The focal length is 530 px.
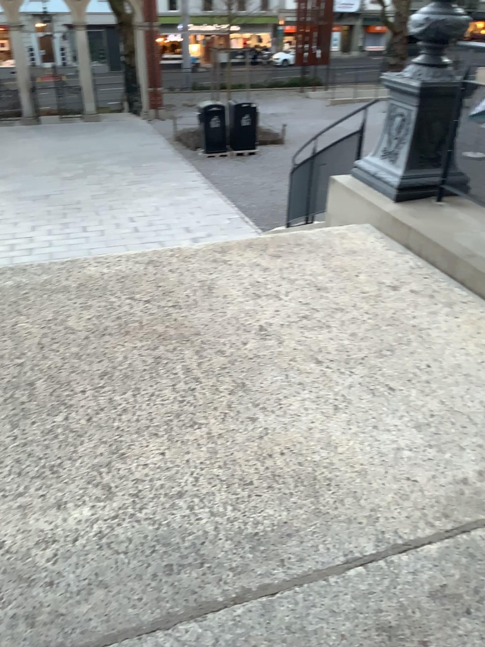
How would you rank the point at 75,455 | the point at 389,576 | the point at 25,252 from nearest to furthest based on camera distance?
the point at 389,576
the point at 75,455
the point at 25,252

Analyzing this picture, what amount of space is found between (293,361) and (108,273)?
137 cm

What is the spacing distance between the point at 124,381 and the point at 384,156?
2797 millimetres

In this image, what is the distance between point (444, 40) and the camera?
11.6 feet

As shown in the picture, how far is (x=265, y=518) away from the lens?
1.66m

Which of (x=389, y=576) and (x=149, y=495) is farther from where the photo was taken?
(x=149, y=495)

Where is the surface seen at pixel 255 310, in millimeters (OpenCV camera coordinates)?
(71, -29, 2787)

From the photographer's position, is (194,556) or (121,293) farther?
(121,293)

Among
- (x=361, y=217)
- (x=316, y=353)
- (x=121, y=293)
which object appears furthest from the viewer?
(x=361, y=217)

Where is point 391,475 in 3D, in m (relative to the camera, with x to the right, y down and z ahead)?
(0.51, 0.54, 1.82)

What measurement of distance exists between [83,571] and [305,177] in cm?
360

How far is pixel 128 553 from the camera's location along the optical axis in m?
1.55

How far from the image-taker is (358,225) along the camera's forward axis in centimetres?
393

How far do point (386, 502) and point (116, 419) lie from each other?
102cm

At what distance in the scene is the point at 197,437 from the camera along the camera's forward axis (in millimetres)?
1965

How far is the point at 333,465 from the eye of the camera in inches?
73.0

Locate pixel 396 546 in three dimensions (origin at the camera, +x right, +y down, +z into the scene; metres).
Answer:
(0.46, 0.68, 1.58)

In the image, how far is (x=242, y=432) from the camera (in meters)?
1.99

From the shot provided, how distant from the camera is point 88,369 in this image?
233 centimetres

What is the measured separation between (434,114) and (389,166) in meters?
0.47

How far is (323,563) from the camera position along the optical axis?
1524 millimetres

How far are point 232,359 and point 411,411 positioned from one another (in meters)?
0.80

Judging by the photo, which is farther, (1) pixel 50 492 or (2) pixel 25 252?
(2) pixel 25 252
